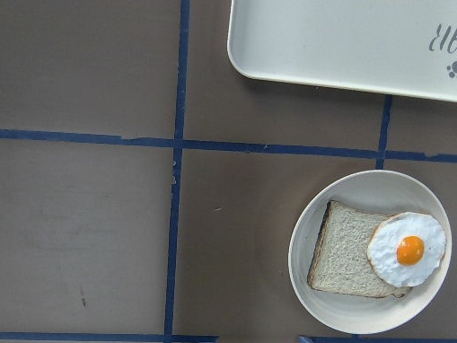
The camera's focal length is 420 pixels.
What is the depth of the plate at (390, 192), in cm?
48.4
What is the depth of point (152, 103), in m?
0.465
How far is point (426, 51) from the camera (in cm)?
47.5
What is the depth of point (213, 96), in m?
0.468
